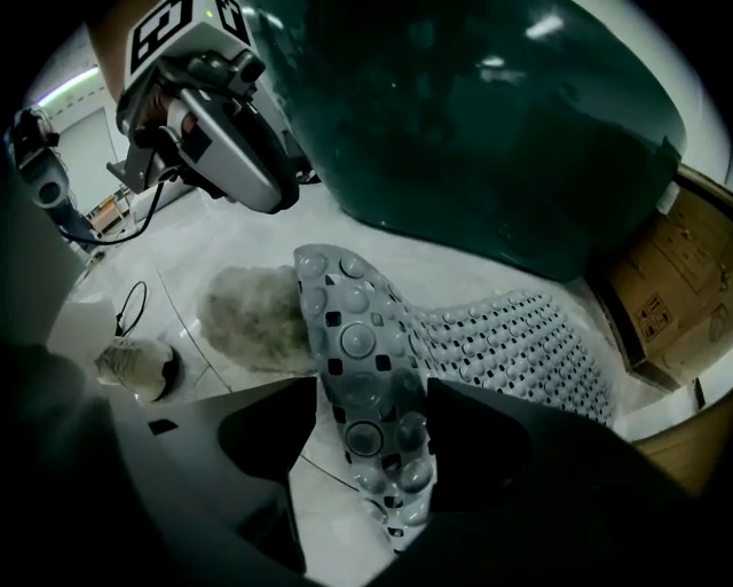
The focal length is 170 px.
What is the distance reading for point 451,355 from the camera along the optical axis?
201 millimetres

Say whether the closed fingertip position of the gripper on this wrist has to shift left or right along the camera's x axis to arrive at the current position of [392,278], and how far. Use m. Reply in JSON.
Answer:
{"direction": "right", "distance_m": 0.050}

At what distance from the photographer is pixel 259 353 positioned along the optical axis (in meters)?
0.174

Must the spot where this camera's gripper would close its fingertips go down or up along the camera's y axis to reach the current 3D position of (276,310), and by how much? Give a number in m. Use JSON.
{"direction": "up", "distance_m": 0.036}

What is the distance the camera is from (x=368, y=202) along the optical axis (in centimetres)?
37.0

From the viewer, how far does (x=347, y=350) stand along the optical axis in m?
0.096

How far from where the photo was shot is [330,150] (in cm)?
29.5

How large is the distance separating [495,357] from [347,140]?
1.440 ft

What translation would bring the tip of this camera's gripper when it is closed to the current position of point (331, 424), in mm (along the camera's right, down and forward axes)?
(-34, 91, 56)

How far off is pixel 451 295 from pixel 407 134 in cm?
28.7

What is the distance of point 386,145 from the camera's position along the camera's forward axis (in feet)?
0.825

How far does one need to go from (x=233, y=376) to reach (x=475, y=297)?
1.319 ft

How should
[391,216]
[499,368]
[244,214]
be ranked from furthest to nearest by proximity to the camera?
[244,214] > [391,216] > [499,368]

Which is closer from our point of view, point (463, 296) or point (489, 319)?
point (489, 319)

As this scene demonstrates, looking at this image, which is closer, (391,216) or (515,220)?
(515,220)

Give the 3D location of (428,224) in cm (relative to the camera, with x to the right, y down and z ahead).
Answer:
(13.2, -15.3, 35.5)

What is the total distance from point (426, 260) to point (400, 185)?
163 millimetres

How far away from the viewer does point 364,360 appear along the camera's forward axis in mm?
96

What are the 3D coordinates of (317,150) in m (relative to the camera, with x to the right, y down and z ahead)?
(-0.112, -0.313, 0.309)

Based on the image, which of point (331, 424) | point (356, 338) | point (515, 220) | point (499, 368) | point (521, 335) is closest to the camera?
point (356, 338)

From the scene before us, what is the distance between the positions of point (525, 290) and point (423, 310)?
258 mm

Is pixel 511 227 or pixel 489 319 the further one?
pixel 511 227

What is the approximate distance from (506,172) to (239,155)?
0.357 metres

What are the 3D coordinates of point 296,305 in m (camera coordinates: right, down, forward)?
(-0.076, 0.012, 0.173)

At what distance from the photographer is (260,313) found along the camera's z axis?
165 millimetres

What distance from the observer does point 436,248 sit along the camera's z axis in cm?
38.4

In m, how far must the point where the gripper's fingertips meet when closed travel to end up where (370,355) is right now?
0.021
